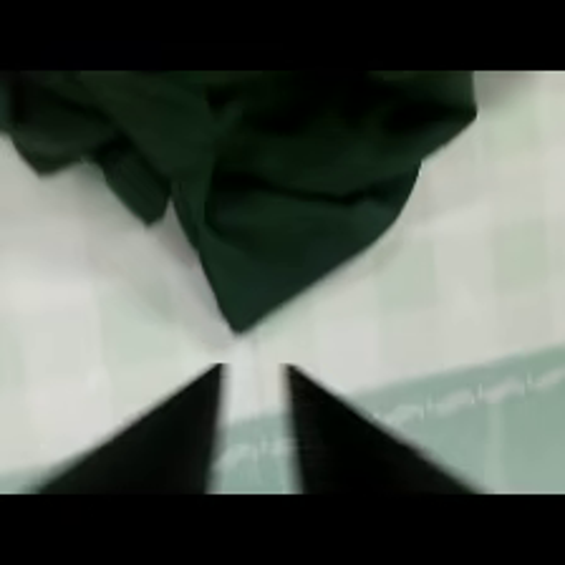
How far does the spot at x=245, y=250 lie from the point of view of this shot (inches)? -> 12.3 in.
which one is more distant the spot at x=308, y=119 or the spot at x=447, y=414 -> The spot at x=447, y=414.
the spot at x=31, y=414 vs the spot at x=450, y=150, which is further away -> The spot at x=450, y=150.
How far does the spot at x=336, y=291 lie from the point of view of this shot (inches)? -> 13.6 in.
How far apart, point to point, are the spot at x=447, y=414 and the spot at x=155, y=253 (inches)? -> 7.8 in.
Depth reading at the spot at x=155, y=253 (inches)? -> 12.5 in.
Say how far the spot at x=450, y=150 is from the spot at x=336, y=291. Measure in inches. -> 4.2 in.
